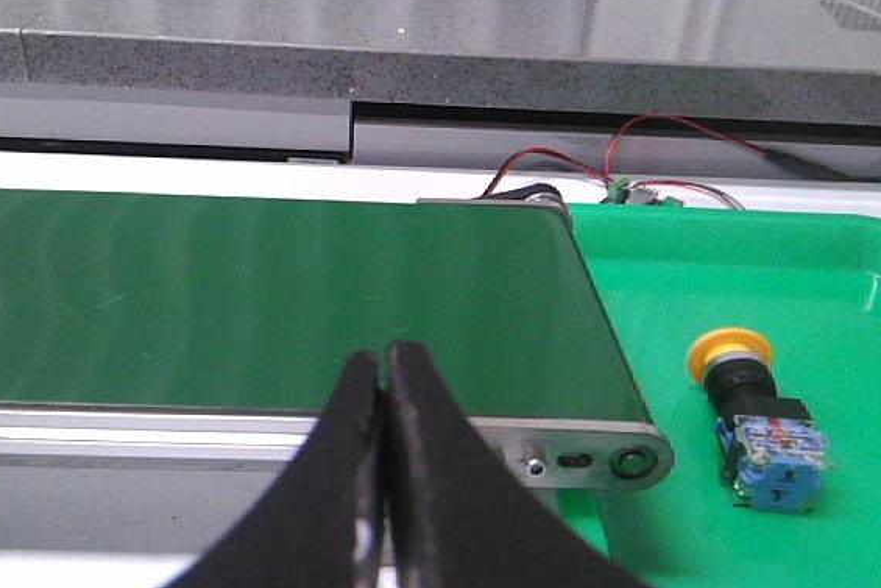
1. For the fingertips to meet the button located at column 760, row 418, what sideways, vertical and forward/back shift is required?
right by 15.1 cm; down by 12.4 cm; forward by 16.7 cm
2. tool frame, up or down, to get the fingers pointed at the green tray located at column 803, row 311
down
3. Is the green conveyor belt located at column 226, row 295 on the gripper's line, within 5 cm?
no
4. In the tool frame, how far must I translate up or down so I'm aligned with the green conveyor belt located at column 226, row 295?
down by 7.7 cm
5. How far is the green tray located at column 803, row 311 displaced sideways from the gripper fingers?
right by 23.2 cm
